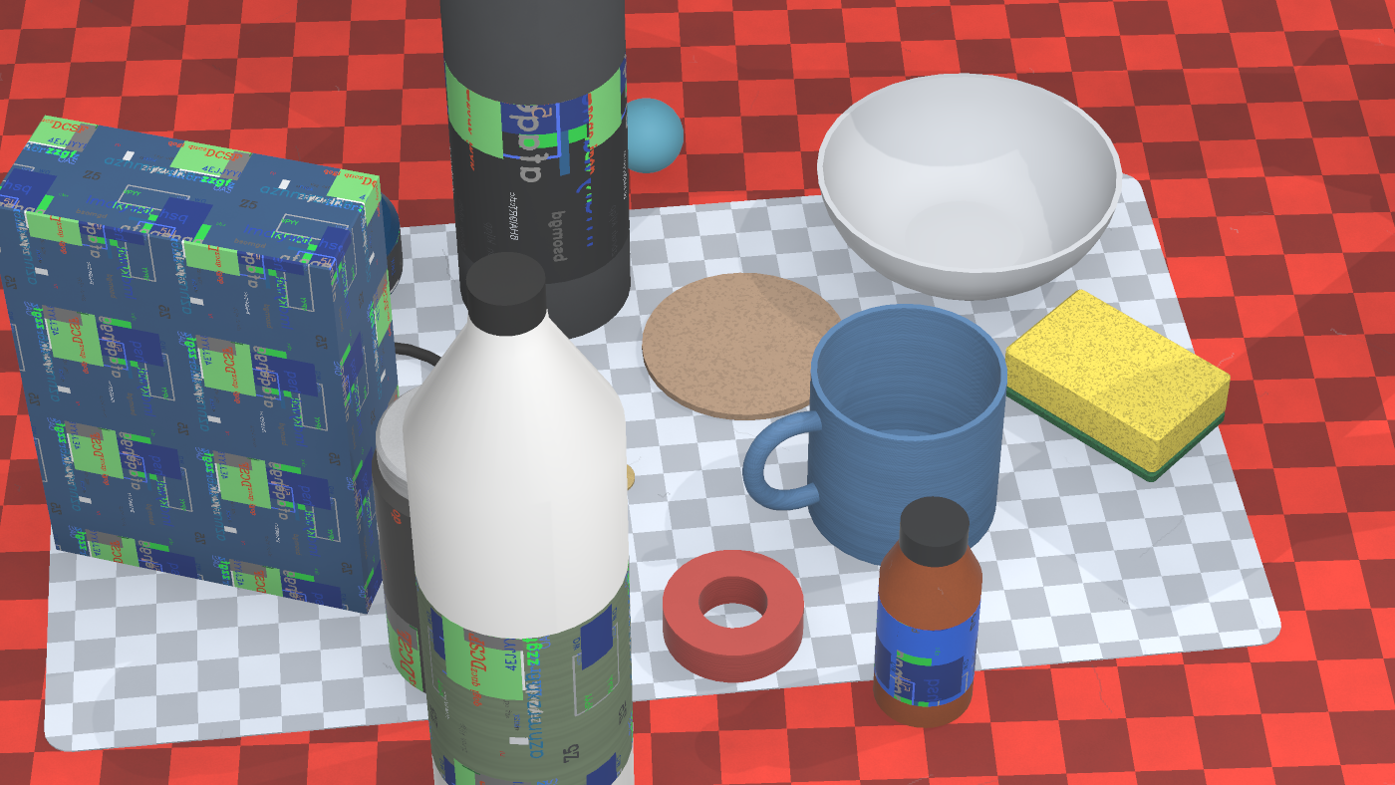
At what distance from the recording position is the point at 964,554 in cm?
143.3

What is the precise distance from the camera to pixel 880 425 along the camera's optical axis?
1618 mm

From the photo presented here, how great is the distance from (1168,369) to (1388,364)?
0.128 m

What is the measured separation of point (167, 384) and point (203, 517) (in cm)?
8.5

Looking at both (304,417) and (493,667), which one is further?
(304,417)

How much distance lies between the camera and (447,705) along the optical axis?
1.376m

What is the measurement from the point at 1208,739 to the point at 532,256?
0.409 meters

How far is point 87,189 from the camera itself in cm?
142.3

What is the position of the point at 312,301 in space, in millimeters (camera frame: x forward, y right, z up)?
(1403, -164, 39)

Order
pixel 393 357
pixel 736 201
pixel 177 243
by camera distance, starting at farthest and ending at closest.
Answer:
pixel 736 201 > pixel 393 357 > pixel 177 243

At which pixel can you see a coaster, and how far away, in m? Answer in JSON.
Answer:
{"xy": [736, 345], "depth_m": 1.664}

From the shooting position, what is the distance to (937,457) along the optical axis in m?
1.511

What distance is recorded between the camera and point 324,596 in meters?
1.539

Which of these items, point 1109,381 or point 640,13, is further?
point 640,13

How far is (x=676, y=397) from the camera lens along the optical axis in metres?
1.639

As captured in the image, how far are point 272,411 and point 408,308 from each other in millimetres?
239

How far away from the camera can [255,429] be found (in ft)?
4.824

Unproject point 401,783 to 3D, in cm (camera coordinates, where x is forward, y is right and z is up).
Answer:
(147.1, -13.2, -17.4)
